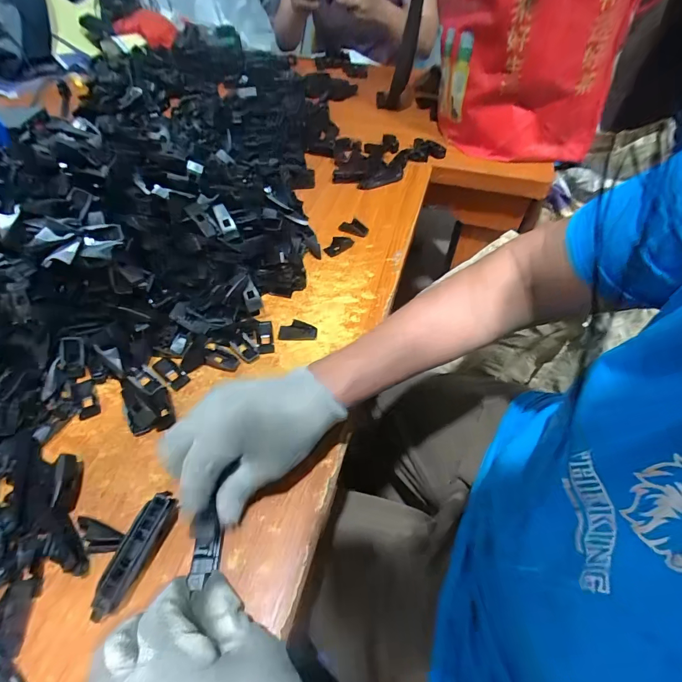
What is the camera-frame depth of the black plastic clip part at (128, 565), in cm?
27.0
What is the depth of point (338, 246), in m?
0.498
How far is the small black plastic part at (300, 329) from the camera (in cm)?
41.2
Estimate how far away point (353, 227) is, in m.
0.522
